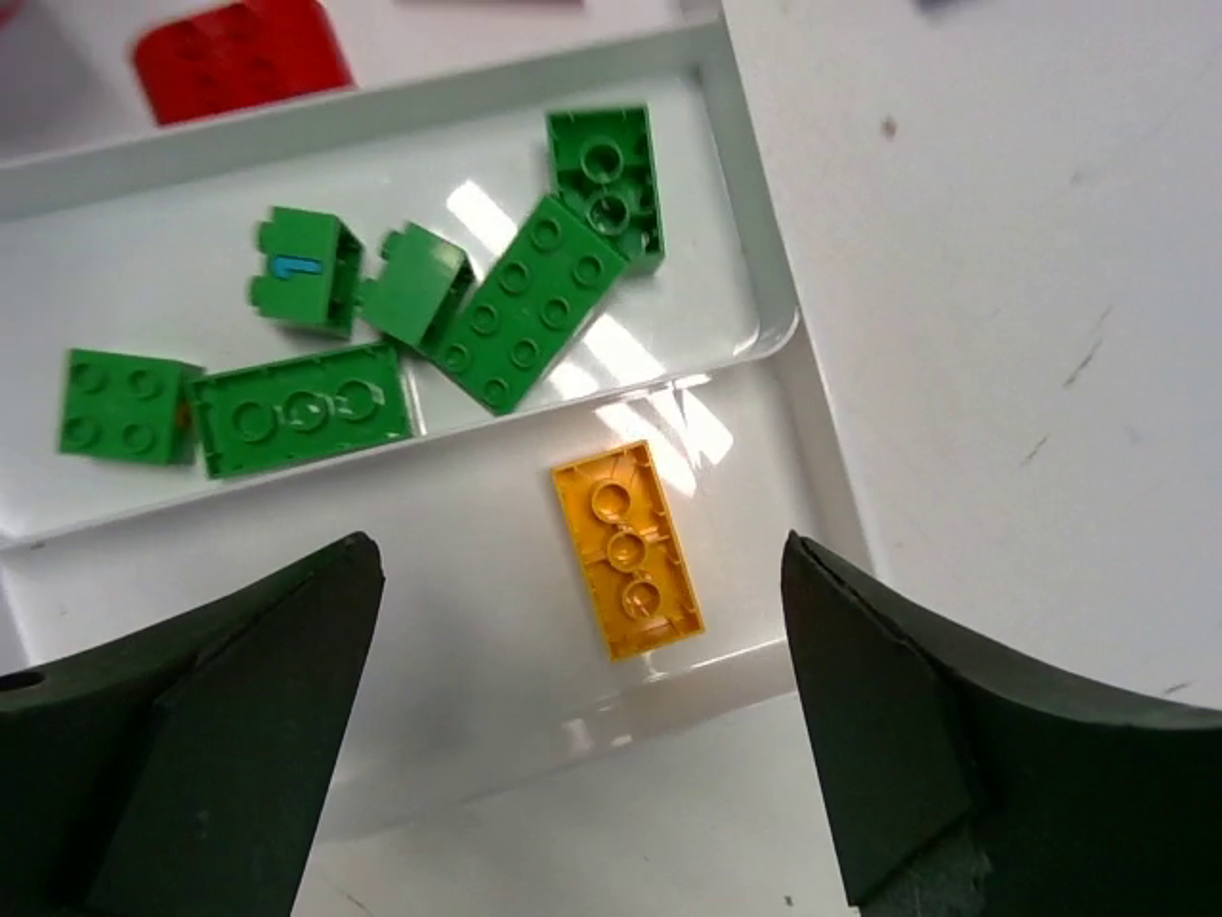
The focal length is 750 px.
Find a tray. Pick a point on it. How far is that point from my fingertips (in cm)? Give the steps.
Where the fingertips would meet: at (579, 553), depth ≈ 14.9 cm
Tray: at (489, 688), depth ≈ 25.3 cm
Ahead = object depth - fingertip depth = 25.3 - 14.9 = 10.4 cm
Right of the fingertips ≈ -3.5 cm
Down from the fingertips ≈ 5.8 cm
Straight-line distance = √(ahead² + right² + down²) = √(10.4² + (-3.5)² + 5.8²) = 12.4 cm
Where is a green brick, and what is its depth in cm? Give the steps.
Location: (273, 415)
Edge pixels: (199, 430), (402, 390)
Size in pixels = √((402 - 199)² + (430 - 390)²) = 207 px
Physical size ≈ 6.3 cm
Depth = focal length · physical size / size in pixels = 750 · 6.3 / 207 = 22.8 cm
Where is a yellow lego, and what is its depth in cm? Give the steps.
Location: (613, 501)
Edge pixels: (598, 455), (658, 647)
Size in pixels = √((658 - 598)² + (647 - 455)²) = 201 px
Physical size ≈ 6.3 cm
Depth = focal length · physical size / size in pixels = 750 · 6.3 / 201 = 23.5 cm
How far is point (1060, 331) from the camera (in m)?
0.27
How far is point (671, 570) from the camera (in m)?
0.24
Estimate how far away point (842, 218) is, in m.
0.26
